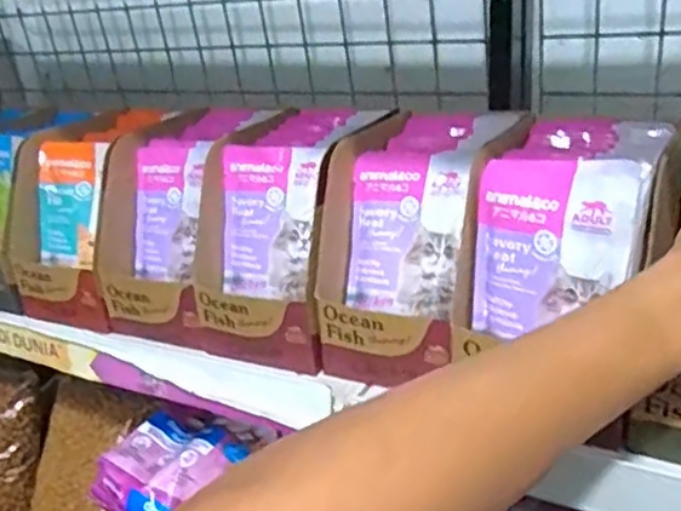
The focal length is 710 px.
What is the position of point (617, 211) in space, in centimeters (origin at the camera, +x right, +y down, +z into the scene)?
(14.9, -2.4, 38.3)

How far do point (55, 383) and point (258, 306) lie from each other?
1.253 ft

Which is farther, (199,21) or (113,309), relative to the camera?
(199,21)

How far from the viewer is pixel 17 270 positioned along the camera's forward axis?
1.967 ft

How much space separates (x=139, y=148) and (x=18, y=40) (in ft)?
2.09

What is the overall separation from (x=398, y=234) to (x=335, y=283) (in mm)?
56

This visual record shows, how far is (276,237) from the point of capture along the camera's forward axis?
0.53m

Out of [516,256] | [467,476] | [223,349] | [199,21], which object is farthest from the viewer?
[199,21]

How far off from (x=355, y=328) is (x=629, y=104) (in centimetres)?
37.3

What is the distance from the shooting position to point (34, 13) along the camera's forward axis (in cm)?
102.7

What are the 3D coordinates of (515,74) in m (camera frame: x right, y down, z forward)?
(0.159, -0.165, 0.646)

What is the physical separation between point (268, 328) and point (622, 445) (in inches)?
9.54

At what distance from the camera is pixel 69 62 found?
1059mm

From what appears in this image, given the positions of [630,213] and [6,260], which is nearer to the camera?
[630,213]

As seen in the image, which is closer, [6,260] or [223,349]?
[223,349]

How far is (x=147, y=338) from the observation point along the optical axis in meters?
0.57

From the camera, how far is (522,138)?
497 millimetres

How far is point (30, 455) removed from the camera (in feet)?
2.55

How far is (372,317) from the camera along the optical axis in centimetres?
46.6

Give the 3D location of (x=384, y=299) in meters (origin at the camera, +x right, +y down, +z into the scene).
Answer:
(0.031, 0.031, 0.492)

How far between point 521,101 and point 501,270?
0.30 meters

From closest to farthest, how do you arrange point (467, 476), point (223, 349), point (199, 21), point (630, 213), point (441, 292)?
point (467, 476) < point (630, 213) < point (441, 292) < point (223, 349) < point (199, 21)

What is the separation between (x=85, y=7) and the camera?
39.49 inches
